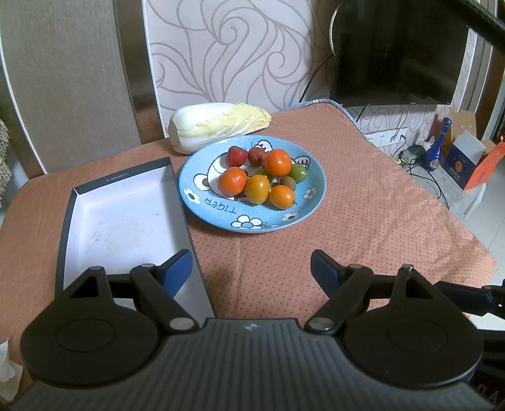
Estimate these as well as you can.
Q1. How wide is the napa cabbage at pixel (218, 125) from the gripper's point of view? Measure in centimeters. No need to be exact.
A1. 7

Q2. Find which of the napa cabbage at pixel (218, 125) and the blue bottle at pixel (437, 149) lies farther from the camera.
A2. blue bottle

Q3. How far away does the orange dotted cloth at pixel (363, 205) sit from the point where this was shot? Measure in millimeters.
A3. 315

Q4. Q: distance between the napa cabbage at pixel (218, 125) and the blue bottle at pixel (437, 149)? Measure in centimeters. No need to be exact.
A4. 111

